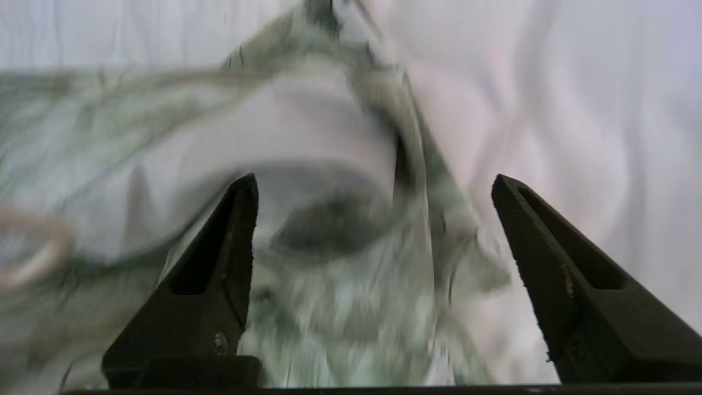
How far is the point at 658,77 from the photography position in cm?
17.4

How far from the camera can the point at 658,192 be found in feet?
0.571

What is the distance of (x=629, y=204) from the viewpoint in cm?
17.4

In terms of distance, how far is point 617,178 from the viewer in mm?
175

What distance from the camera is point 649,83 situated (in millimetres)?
174

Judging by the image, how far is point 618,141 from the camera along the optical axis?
0.575ft

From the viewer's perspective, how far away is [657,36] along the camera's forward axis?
173mm

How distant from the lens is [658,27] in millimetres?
173

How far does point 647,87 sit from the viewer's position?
0.572 ft
